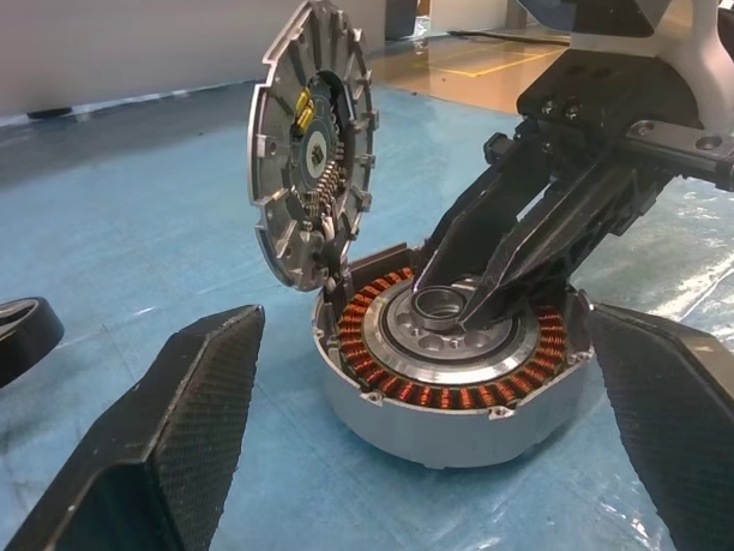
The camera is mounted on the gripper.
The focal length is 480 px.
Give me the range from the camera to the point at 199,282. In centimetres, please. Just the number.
24.4
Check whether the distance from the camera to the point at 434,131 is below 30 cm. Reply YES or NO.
NO
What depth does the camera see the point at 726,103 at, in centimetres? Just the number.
14.7
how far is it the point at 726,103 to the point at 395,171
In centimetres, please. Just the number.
22.7
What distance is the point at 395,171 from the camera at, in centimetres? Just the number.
35.3
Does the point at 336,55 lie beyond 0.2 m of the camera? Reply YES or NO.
NO
